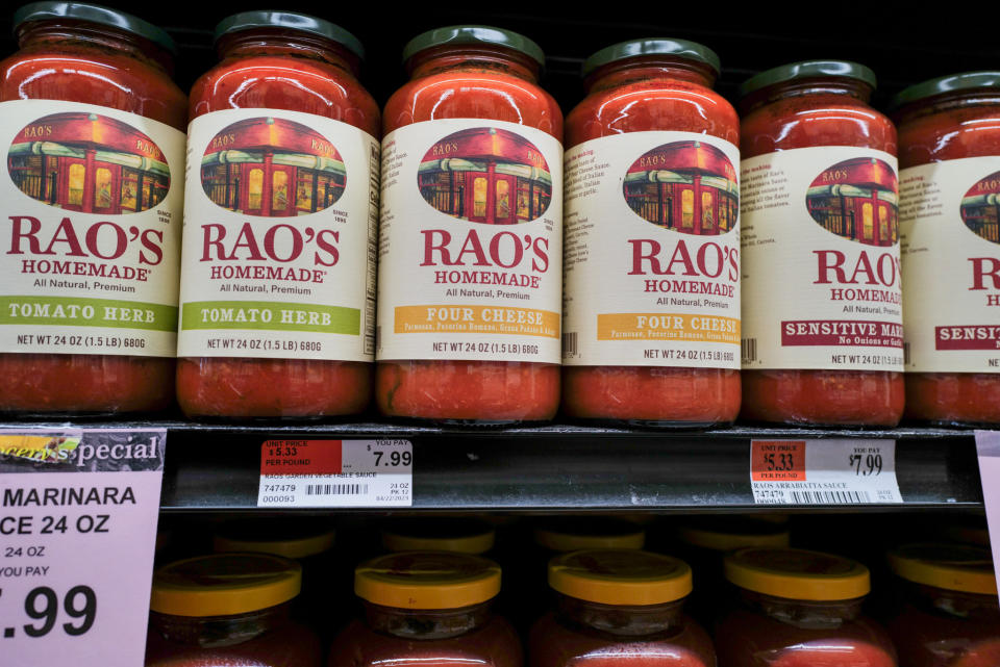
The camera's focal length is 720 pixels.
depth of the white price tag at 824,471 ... 0.319 meters
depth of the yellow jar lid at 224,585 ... 0.325 meters
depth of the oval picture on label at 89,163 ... 0.311 meters
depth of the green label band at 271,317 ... 0.305 meters
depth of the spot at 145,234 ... 0.324 meters
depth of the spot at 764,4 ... 0.458 meters
